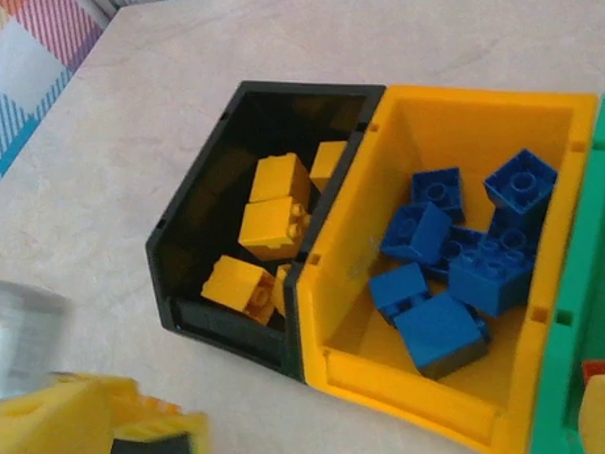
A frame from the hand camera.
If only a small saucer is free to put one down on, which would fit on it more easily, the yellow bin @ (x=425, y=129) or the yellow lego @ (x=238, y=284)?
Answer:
the yellow lego
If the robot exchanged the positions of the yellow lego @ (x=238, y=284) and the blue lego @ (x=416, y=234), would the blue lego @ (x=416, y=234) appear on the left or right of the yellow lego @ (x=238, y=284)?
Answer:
left
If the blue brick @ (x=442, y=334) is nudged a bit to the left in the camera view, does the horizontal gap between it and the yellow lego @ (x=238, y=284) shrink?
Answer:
yes
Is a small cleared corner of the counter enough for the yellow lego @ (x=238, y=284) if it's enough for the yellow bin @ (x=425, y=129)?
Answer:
yes
